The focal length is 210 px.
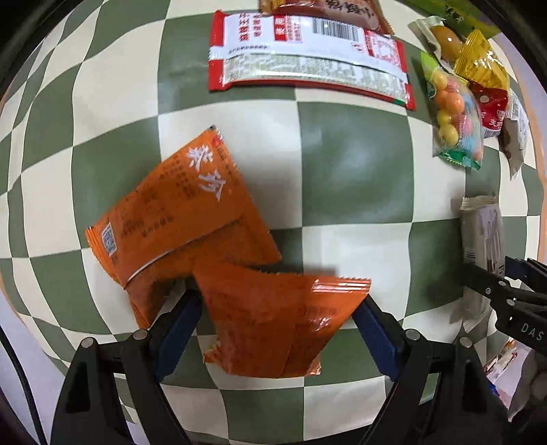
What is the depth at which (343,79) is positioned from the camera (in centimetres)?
8.8

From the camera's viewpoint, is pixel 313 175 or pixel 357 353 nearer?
pixel 313 175

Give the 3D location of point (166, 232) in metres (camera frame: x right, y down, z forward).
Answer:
(-0.054, 0.001, 0.095)

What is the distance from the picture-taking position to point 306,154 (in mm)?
97

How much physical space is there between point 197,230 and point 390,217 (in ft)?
0.343

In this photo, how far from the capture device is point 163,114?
0.087 metres

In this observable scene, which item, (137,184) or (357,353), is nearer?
(137,184)

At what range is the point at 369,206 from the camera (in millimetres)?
105

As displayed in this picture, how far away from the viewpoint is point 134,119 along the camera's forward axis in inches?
3.34

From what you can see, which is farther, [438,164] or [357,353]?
[357,353]

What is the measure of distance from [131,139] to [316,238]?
0.115m

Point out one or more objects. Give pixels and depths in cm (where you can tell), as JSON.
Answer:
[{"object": "red-and-white packet", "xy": [308, 58], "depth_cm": 8.4}, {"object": "green-and-cream checked tablecloth", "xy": [352, 164], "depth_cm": 9.9}, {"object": "crumpled orange snack packet", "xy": [274, 325]}]

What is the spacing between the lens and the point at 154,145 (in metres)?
0.091

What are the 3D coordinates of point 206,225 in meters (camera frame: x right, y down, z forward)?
(-0.033, -0.002, 0.098)

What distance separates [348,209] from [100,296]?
171 millimetres

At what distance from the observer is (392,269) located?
11.5 centimetres

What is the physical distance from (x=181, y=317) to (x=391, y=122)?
0.487 feet

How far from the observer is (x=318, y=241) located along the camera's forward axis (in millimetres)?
109
